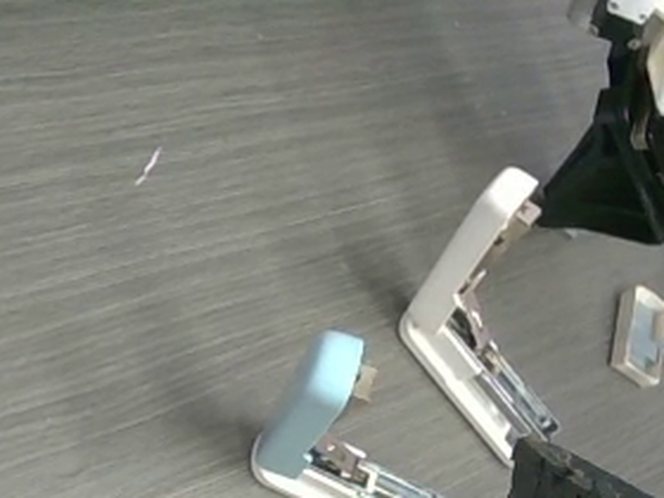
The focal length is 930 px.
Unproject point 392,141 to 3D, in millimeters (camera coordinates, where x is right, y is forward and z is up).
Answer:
(33, 540, 60)

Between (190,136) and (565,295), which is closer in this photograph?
(190,136)

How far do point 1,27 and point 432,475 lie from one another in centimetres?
30.0

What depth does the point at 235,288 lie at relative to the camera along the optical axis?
0.445m

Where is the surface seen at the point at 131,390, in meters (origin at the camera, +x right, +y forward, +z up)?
(-0.087, 0.396, -0.061)

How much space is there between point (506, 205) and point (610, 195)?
142 millimetres

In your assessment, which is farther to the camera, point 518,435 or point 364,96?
point 364,96

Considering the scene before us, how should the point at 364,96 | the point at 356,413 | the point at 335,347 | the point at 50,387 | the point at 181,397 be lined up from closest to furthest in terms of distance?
the point at 335,347 → the point at 50,387 → the point at 181,397 → the point at 356,413 → the point at 364,96

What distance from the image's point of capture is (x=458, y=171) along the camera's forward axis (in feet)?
1.839

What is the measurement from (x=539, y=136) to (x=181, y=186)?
0.266m

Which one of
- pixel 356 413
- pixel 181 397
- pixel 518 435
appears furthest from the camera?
pixel 518 435

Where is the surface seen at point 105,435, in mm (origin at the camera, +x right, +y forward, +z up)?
(-96, 383, -78)

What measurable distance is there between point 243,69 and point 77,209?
131 millimetres

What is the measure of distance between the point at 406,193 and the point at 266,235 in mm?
101

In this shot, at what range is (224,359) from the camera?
0.428 meters

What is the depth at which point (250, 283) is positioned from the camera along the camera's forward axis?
1.482 feet

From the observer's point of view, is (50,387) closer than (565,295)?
Yes

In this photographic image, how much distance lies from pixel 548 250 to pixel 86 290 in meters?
0.299

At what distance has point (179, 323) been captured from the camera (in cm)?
42.2

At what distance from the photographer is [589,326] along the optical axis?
0.578 meters

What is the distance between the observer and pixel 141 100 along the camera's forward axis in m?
0.454

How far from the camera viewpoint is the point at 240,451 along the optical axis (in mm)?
415

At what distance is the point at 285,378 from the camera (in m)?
0.443
